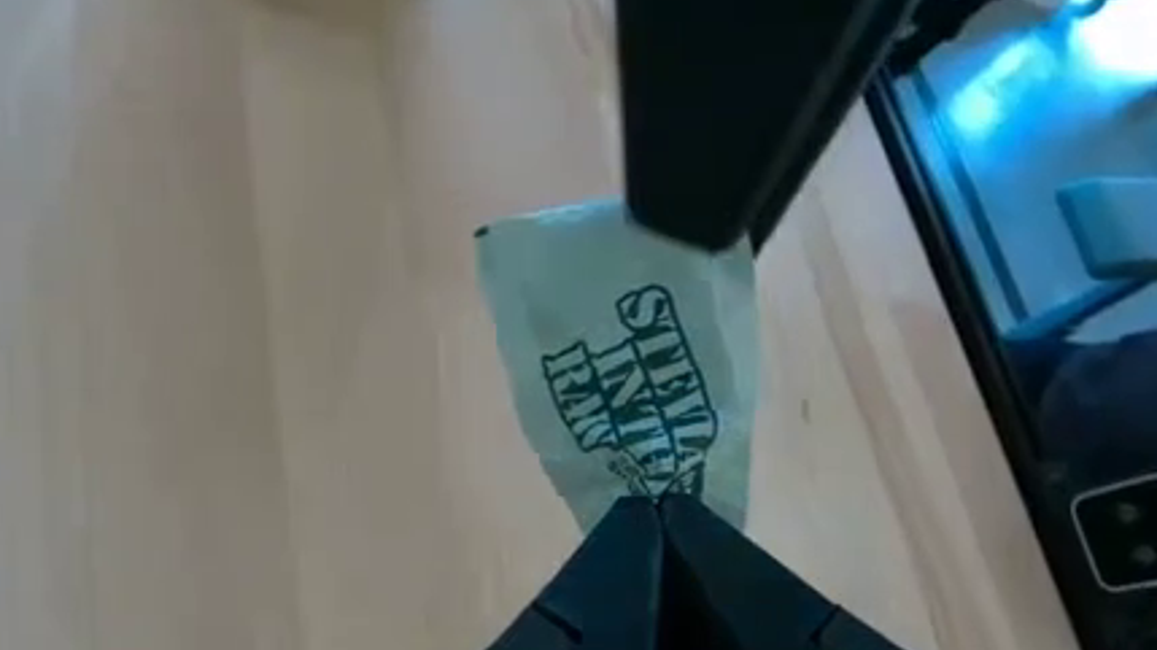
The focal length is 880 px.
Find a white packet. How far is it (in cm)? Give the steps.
Pixel: (621, 306)
Endpoints: (504, 368), (755, 363)
Span in the image = √((755 − 504)² + (368 − 363)²) = 251 px
True span ≈ 3.1 cm
Depth = focal length × true span ÷ span in the image = 880 × 3.1 ÷ 251 = 10.9 cm
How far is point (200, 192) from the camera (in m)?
0.256
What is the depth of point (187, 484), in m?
0.221
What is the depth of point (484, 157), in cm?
31.7
